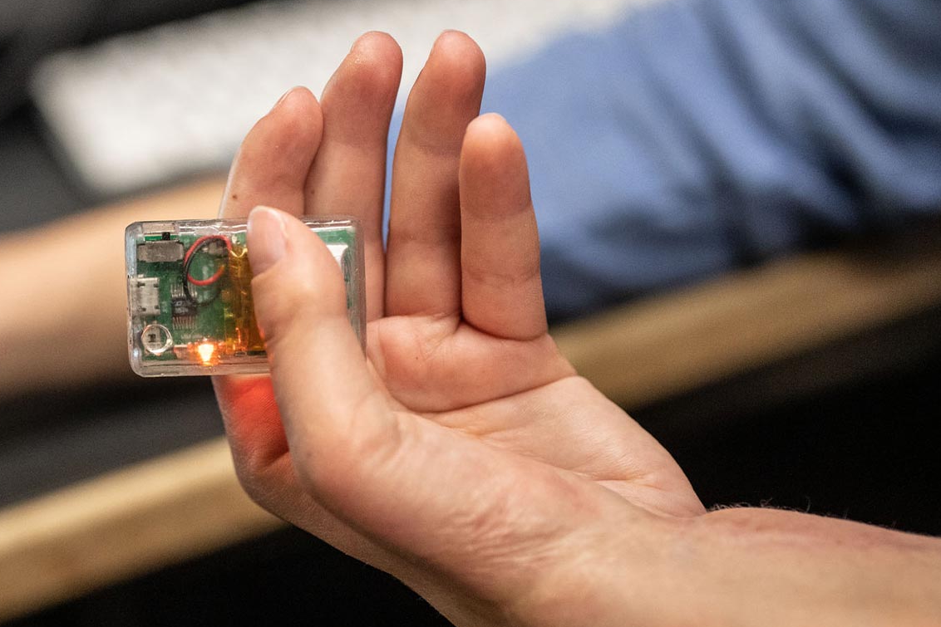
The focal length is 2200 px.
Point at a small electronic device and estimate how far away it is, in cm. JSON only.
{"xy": [211, 294], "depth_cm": 53.2}
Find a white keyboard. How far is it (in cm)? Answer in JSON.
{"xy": [312, 32], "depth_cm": 92.5}
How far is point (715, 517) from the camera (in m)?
0.518
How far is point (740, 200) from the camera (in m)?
0.810
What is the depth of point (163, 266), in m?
0.538
